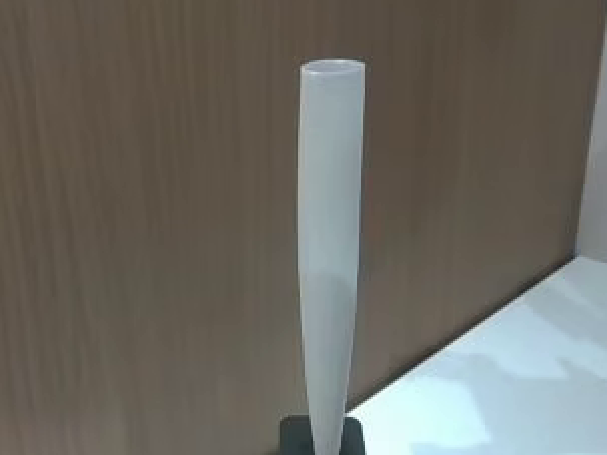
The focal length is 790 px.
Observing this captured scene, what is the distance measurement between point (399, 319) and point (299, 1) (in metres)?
0.265

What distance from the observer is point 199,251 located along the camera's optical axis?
1.408 feet

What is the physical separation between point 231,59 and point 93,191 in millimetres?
101

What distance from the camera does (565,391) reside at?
592mm

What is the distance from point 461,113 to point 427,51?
0.069 m

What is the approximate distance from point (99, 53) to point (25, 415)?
0.174m

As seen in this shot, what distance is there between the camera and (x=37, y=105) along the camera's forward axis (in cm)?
33.7

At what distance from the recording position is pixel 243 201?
1.457ft

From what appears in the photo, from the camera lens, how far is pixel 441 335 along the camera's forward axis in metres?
0.655

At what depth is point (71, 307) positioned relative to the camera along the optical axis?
0.376 m

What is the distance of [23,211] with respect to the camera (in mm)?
344

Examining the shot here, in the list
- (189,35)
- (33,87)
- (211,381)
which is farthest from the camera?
(211,381)

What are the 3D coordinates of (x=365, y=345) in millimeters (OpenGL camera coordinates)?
(45, -87, -576)

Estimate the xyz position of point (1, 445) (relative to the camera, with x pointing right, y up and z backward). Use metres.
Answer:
(-0.144, -0.103, -0.365)

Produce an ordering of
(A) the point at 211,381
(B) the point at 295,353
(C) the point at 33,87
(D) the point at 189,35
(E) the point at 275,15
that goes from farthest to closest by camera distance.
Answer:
(B) the point at 295,353 → (A) the point at 211,381 → (E) the point at 275,15 → (D) the point at 189,35 → (C) the point at 33,87

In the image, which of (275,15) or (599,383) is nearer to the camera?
(275,15)

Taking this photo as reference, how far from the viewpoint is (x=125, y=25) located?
0.359m

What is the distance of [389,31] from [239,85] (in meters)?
0.126

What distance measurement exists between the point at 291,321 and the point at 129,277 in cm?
13.9

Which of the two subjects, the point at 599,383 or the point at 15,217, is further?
the point at 599,383

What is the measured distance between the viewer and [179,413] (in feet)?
1.481

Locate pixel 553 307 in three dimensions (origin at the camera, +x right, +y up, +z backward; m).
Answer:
(0.227, -0.073, -0.718)
